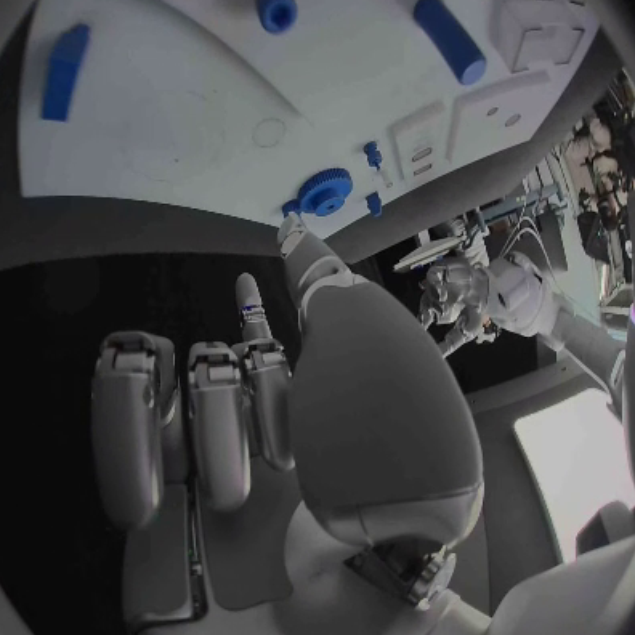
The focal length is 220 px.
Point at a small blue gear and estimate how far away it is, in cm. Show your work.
Location: (326, 193)
Opposite edges: (306, 212), (347, 171)
Size in the image = √((347 − 306)² + (212 − 171)²) = 58 px
Actual size ≈ 5.6 cm
Depth = focal length × actual size ÷ size in the image = 220 × 5.6 ÷ 58 = 21.2 cm
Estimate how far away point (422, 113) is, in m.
0.133
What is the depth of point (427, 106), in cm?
12.8
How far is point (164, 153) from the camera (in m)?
0.101
